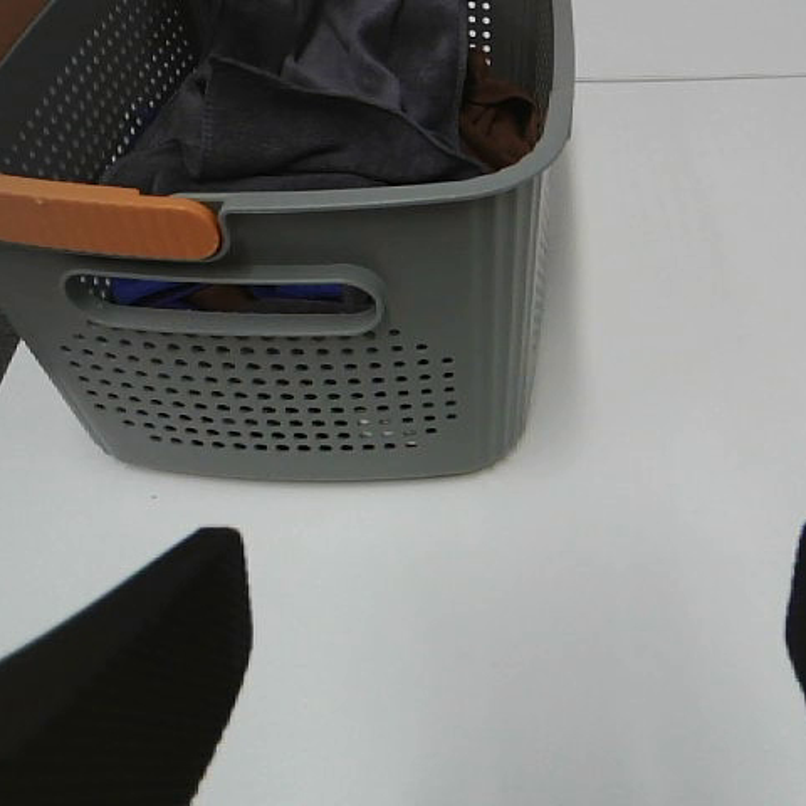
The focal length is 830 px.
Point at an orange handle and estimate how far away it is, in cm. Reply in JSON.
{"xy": [94, 219], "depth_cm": 28.1}
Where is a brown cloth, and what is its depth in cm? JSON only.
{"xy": [497, 120], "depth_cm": 57.3}
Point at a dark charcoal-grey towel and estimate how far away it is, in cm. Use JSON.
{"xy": [306, 99], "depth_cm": 44.4}
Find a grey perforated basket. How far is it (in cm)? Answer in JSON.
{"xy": [321, 361], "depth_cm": 34.9}
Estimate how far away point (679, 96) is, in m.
0.695
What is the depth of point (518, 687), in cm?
36.2
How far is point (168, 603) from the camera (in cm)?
9.4
